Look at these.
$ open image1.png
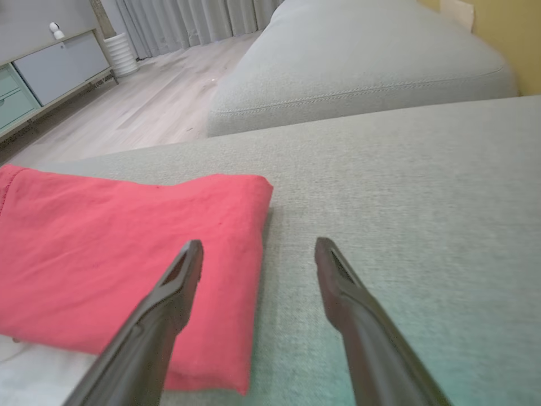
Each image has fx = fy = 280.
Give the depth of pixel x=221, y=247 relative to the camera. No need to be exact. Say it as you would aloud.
one hundred forty-three millimetres

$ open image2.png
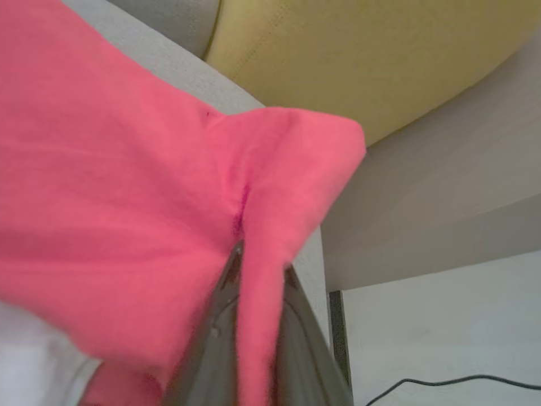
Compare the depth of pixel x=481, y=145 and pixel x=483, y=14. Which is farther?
pixel x=481, y=145

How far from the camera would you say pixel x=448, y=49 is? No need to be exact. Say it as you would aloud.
three hundred sixty-one millimetres

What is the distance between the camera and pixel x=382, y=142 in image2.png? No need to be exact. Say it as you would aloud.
five hundred thirteen millimetres

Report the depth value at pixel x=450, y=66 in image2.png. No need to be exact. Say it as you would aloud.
three hundred eighty-one millimetres

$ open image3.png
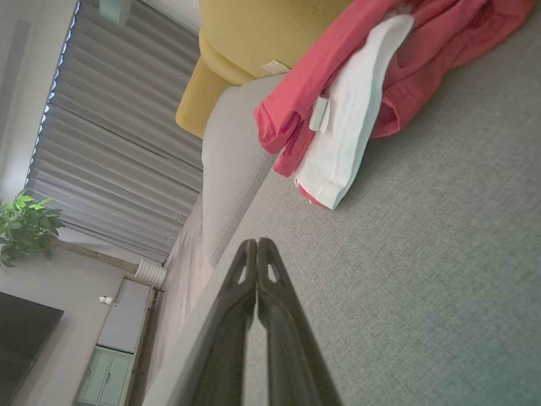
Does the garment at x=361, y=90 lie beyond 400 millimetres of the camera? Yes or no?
no

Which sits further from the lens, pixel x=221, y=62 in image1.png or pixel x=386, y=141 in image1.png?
pixel x=221, y=62 in image1.png

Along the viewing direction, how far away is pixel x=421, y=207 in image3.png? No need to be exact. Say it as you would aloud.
one hundred sixty-eight millimetres

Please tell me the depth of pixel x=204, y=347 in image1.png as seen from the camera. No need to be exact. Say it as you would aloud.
one hundred ten millimetres

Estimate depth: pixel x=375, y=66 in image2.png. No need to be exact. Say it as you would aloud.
three hundred seventy-eight millimetres

